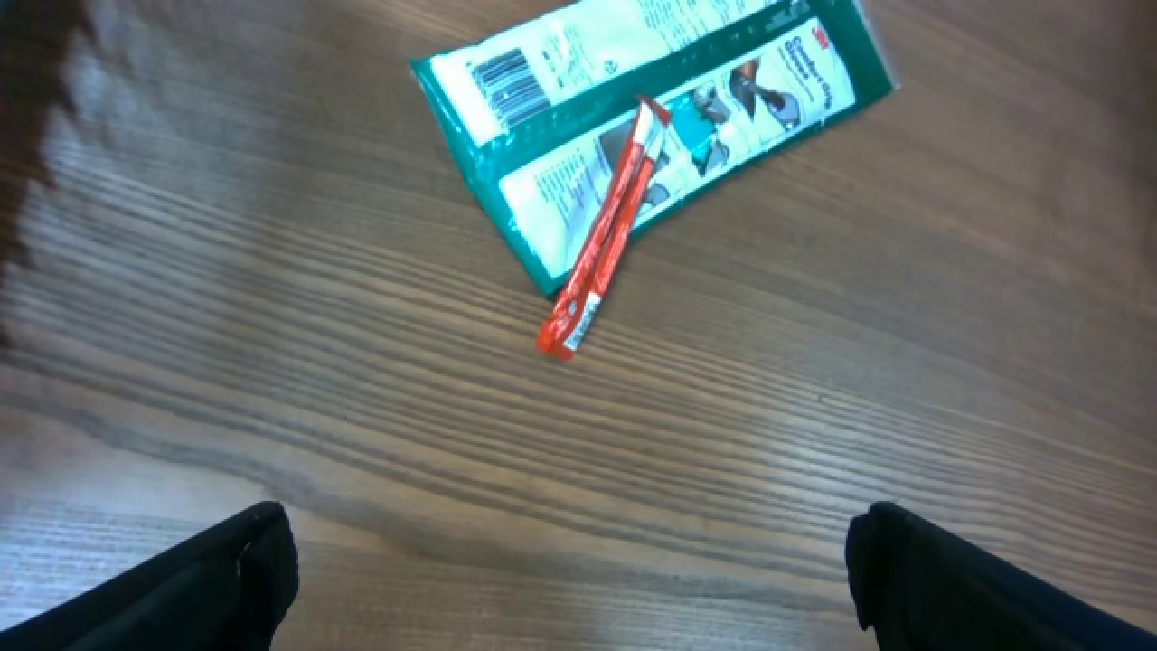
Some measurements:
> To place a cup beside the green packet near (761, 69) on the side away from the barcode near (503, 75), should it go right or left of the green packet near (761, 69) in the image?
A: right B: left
A
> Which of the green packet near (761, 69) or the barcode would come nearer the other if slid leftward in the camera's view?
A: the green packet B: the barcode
A
